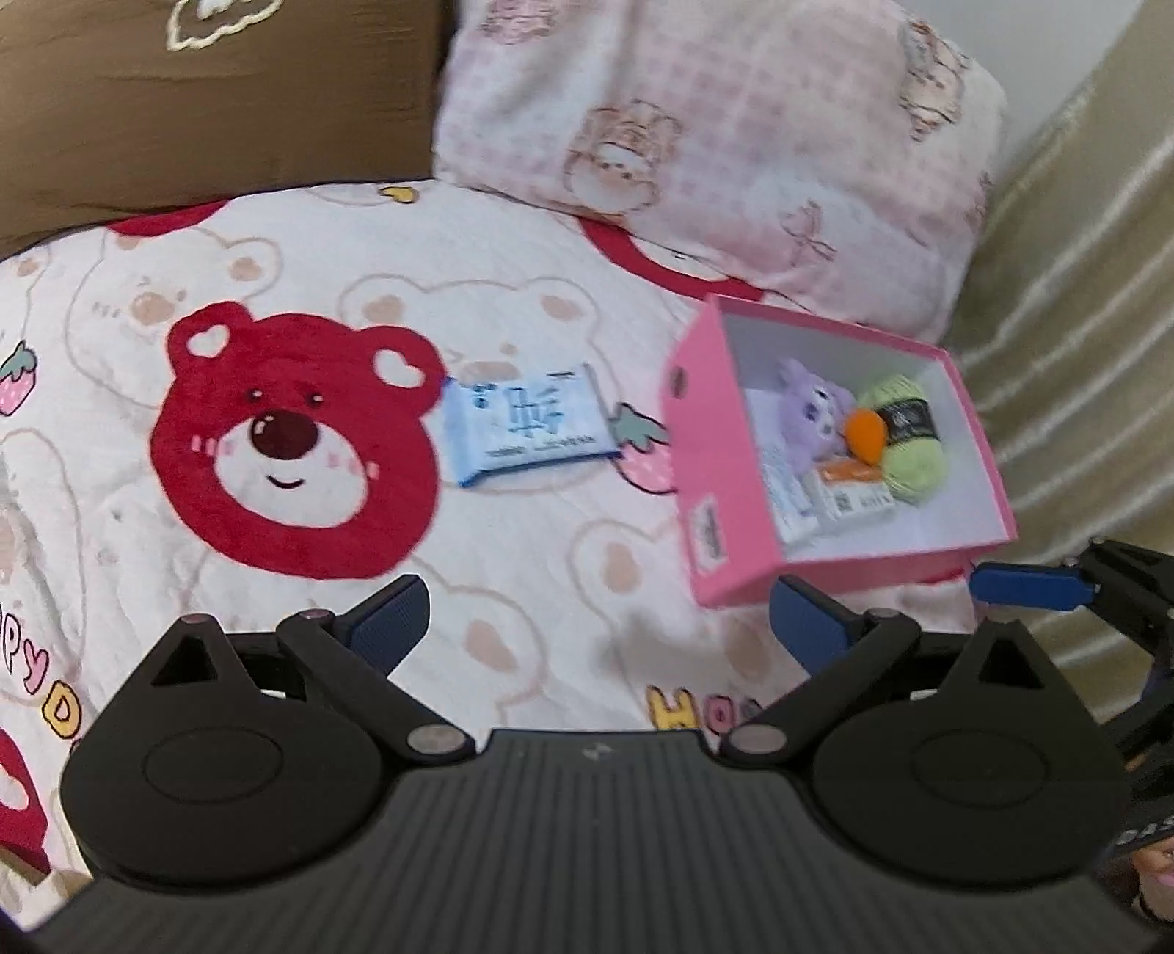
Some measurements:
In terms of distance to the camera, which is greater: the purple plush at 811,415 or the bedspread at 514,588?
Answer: The purple plush
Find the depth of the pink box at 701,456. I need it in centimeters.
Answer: About 38.4cm
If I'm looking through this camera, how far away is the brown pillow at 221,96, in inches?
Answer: About 13.0in
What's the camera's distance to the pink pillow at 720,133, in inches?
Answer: About 18.2in
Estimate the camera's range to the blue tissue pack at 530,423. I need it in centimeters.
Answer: About 39.5cm
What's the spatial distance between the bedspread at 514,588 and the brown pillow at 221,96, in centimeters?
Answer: About 50.3cm
